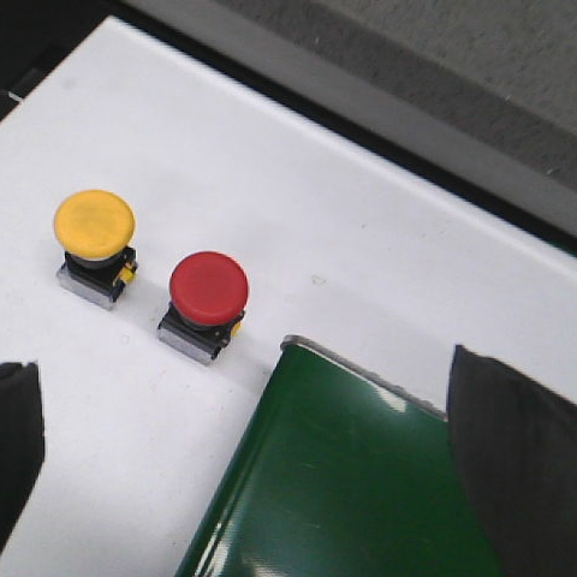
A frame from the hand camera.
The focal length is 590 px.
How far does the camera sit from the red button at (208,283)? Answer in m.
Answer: About 0.279 metres
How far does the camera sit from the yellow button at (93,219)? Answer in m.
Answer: About 0.284 metres
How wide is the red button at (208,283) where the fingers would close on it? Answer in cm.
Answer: About 3.7 centimetres
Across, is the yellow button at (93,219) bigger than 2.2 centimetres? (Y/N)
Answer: Y
